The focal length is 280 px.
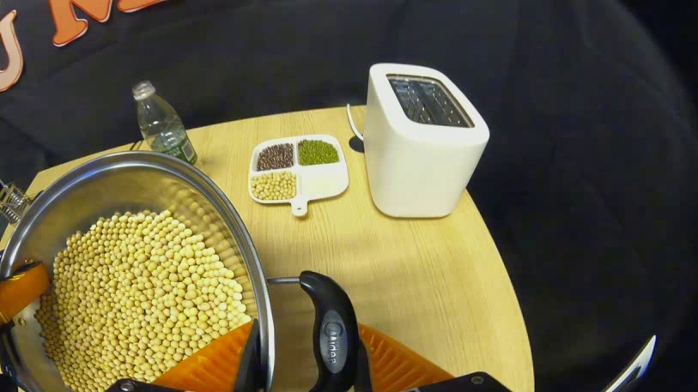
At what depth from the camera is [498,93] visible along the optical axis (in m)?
0.63

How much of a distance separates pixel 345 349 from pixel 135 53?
2.464 ft

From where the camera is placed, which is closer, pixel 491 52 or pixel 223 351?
pixel 223 351

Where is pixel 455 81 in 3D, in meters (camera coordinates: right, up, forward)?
(0.282, 0.330, 0.629)

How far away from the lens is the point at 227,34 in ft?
1.64

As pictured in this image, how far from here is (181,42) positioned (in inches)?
18.72

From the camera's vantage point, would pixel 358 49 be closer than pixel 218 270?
No

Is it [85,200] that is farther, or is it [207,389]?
[85,200]

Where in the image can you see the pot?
(89,190)

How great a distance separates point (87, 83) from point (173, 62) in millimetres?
248

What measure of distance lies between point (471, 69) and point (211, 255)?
2.323 ft

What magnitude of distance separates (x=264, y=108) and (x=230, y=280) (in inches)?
23.87

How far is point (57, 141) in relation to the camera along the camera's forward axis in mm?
454

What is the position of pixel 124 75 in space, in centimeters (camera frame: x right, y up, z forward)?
(-50.9, 36.2, 46.6)

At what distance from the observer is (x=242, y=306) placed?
6.20 inches

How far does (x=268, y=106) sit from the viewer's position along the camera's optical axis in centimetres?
66.8

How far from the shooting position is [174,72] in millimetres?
520

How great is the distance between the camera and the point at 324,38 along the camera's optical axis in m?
0.57
